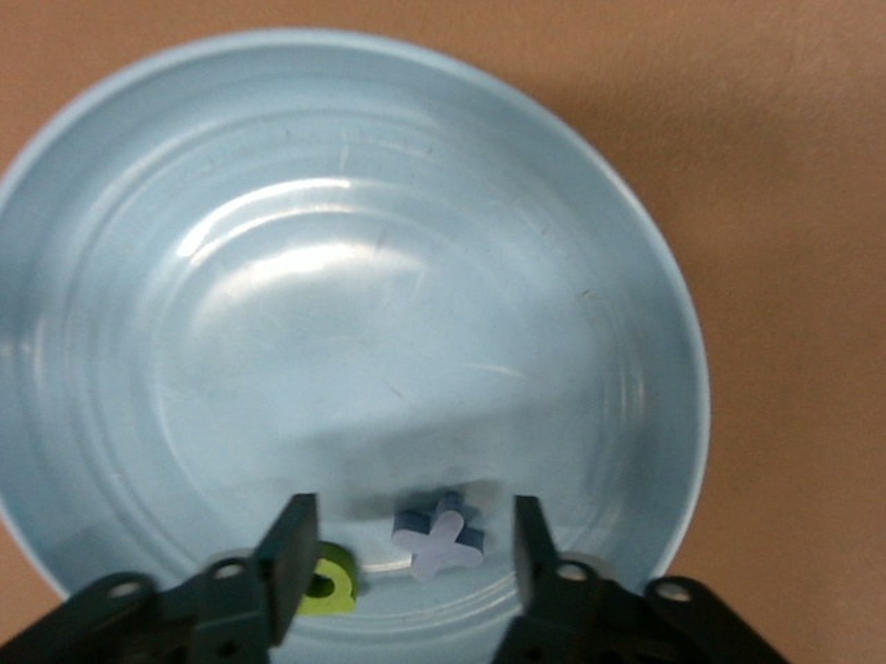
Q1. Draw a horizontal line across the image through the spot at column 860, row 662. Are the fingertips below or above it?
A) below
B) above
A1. B) above

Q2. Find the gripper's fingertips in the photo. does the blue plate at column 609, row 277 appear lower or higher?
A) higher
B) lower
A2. A) higher

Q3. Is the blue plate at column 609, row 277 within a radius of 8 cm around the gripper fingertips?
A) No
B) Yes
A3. A) No

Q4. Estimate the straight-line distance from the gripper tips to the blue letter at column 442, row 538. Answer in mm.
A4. 9 mm.

